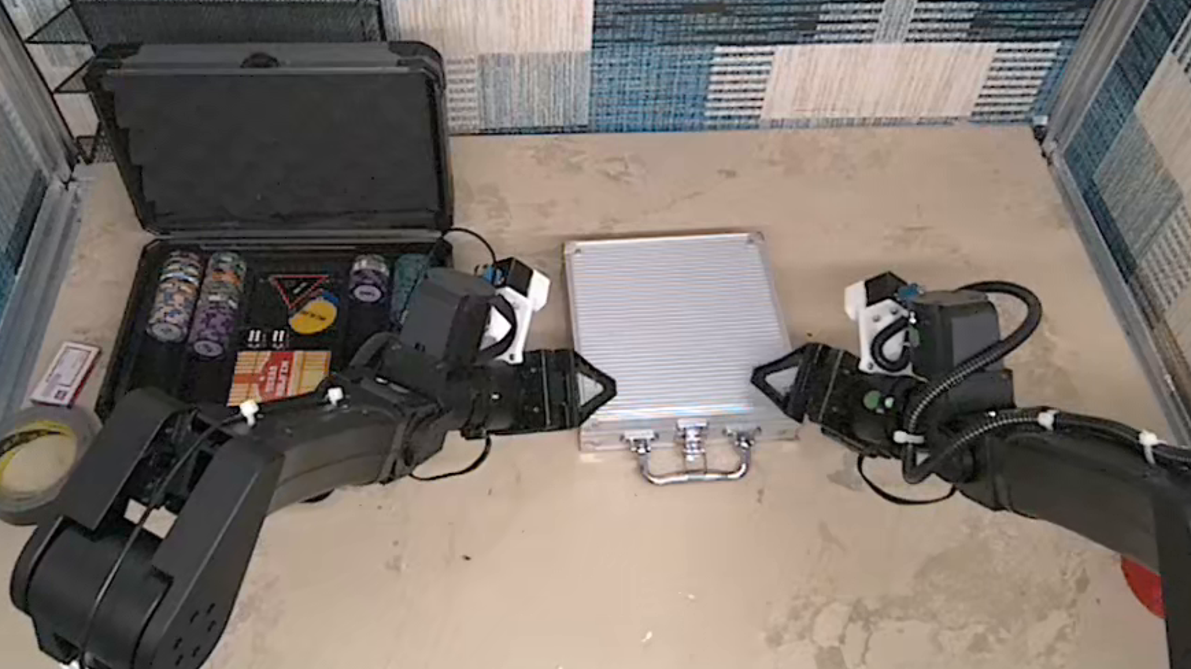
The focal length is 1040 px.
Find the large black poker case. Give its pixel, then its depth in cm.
(283, 204), 106.9 cm
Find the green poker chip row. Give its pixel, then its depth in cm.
(410, 280), 105.4 cm
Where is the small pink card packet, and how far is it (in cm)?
(69, 368), 102.7 cm
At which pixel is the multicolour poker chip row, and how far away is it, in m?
(196, 292), 1.052 m
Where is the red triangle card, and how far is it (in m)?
(295, 288), 1.075 m
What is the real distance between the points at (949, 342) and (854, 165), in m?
0.486
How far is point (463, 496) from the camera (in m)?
0.951
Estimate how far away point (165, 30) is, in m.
1.133
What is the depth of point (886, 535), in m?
0.921
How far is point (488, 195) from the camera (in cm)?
118.3
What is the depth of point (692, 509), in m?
0.944
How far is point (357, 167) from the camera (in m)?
1.027
